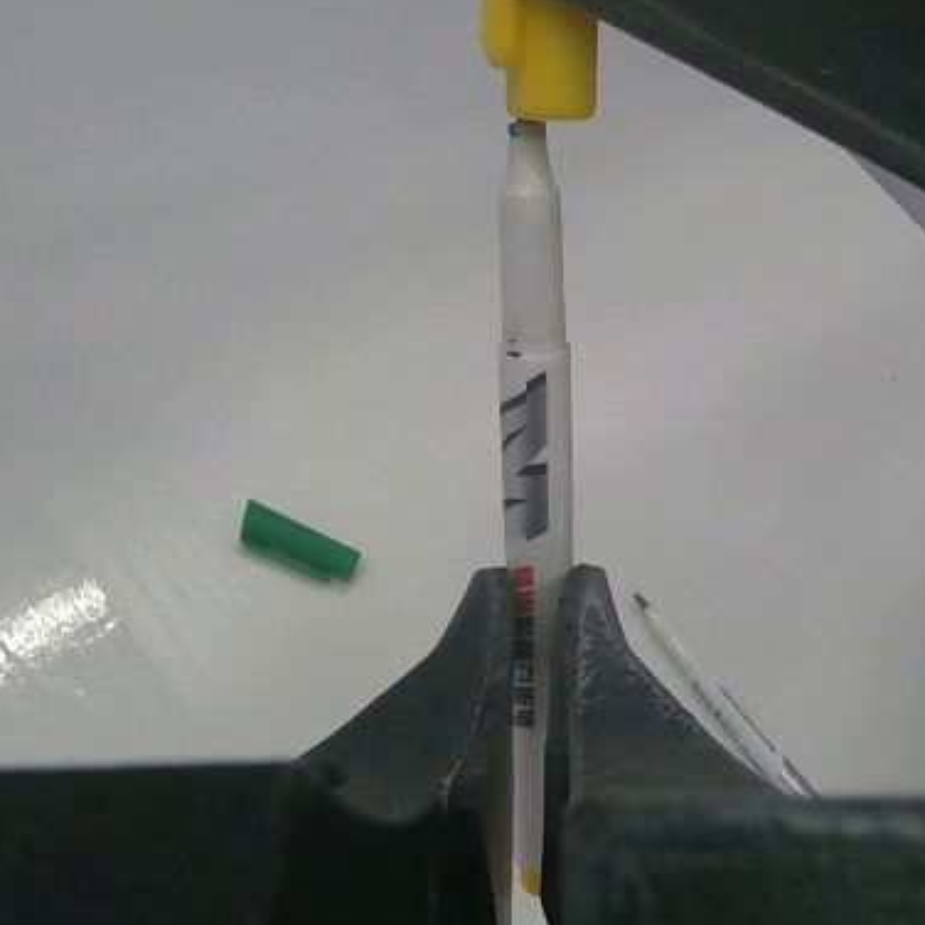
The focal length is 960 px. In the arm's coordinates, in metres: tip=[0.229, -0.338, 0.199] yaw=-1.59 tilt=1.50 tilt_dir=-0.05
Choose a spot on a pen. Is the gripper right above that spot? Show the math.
Pen: at (530, 446)
Where the gripper would land: (545, 589)
Offset right in the picture ≈ -0.012 m
Offset up in the picture ≈ 0.007 m
Picture right, in the arm's axes = (cos(yaw), sin(yaw)) = (cos(-1.59), sin(-1.59)) = (-0.019, -1.000)
Picture up, in the arm's axes = (-sin(yaw), cos(yaw)) = (1.000, -0.019)
Move = offset right × picture right + offset up × picture up = -0.012 × (-0.019, -1.000) + 0.007 × (1.000, -0.019) = (0.007, 0.012) m
Target = tip + move = (0.229, -0.338) + (0.007, 0.012) = (0.236, -0.326) m
Length of the move = √(0.007² + 0.012²) = 0.014 m
Lined up (within 0.02 m)? 0.014 < 0.02, so yes
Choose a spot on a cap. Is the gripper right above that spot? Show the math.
Cap: at (542, 13)
Where the gripper would land: (545, 589)
Offset right in the picture ≈ -0.028 m
Offset up in the picture ≈ 0.036 m
Picture right, in the arm's axes = (cos(yaw), sin(yaw)) = (cos(-1.59), sin(-1.59)) = (-0.019, -1.000)
Picture up, in the arm's axes = (-sin(yaw), cos(yaw)) = (1.000, -0.019)
Move = offset right × picture right + offset up × picture up = -0.028 × (-0.019, -1.000) + 0.036 × (1.000, -0.019) = (0.037, 0.027) m
Target = tip + move = (0.229, -0.338) + (0.037, 0.027) = (0.266, -0.311) m
Length of the move = √(0.037² + 0.027²) = 0.046 m
Lined up (within 0.02 m)? 0.046 ≥ 0.02, so no
